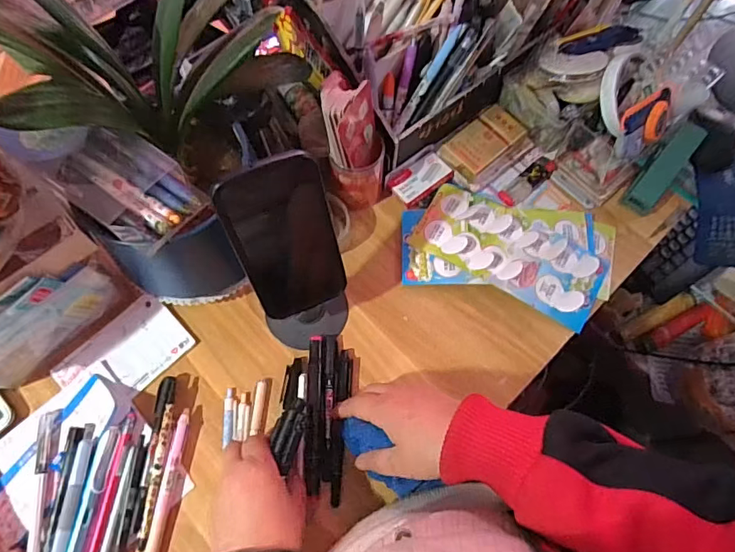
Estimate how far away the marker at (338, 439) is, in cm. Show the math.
Opposite edges: (347, 349), (332, 504)
Real span across the line of sight ≈ 15.2 cm
Span in pixels = sqrt((347 - 332)^2 + (504 - 349)^2) = 156 px
Focal length ≈ 490 px
Distance from the camera = focal length * real span / span in pixels = 490 * 15.2 / 156 = 47.7 cm
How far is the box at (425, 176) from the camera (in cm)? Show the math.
Opposite edges: (397, 197), (444, 162)
Real span across the line of sight ≈ 6.9 cm
Span in pixels = sqrt((444 - 397)^2 + (197 - 162)^2) = 59 px
Distance from the camera = focal length * real span / span in pixels = 490 * 6.9 / 59 = 57.3 cm
